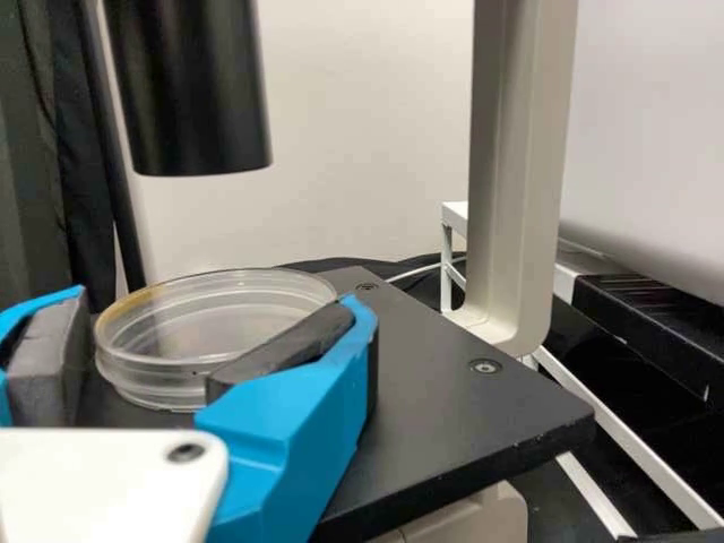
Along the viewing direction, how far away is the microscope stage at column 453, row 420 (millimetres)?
163
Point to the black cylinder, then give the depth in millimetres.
column 194, row 102, 145 mm
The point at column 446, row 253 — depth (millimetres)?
738
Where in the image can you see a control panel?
Control panel not found.
